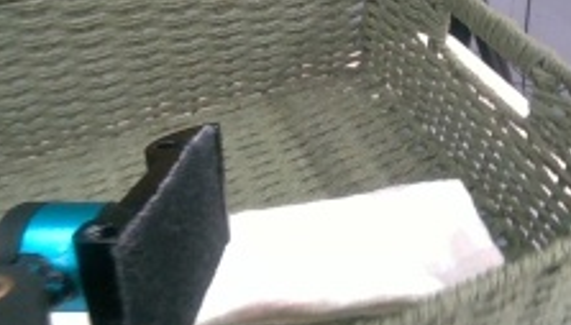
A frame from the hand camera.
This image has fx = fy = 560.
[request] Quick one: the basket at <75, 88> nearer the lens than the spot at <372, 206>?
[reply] no
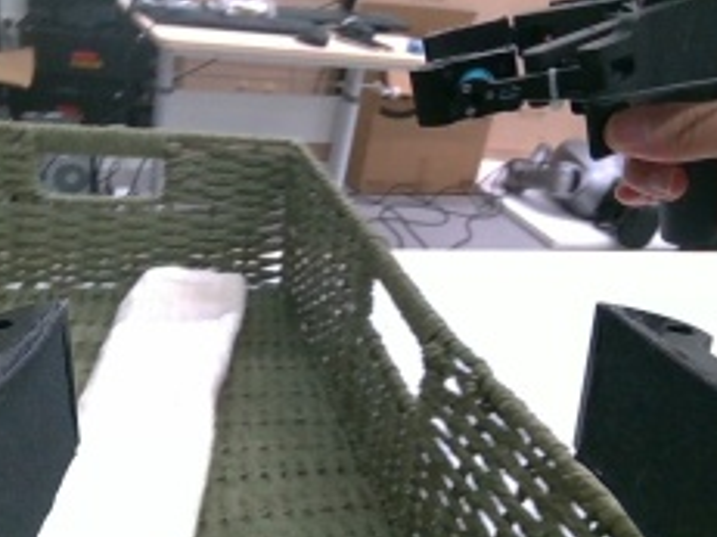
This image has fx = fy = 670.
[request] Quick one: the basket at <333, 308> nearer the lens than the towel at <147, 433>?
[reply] no
